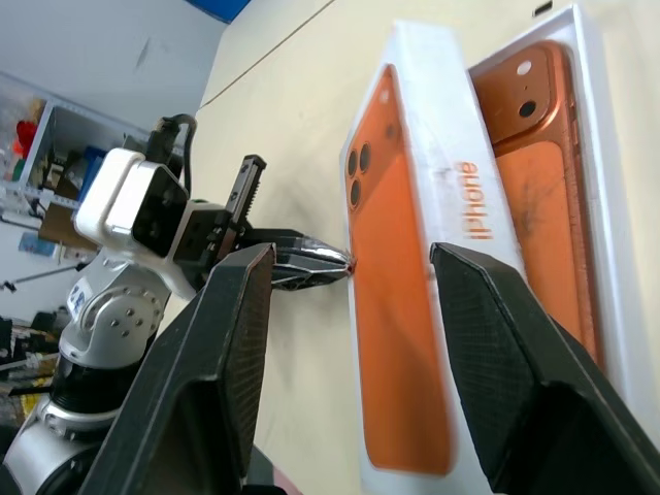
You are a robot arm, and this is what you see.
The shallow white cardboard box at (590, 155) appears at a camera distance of 14.8 cm.
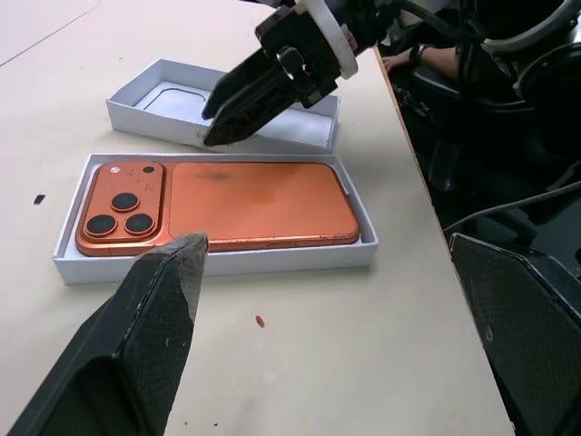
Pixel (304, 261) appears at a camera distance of 21.0 cm.
